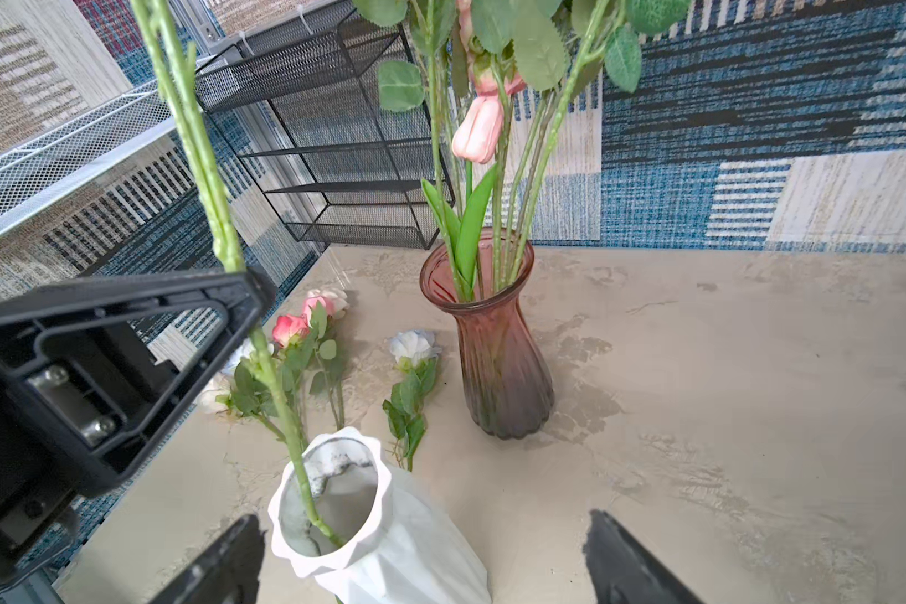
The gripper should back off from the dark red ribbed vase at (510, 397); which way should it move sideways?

left

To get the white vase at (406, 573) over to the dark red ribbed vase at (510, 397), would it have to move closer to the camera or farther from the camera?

farther

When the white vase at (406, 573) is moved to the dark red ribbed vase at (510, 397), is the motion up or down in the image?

up

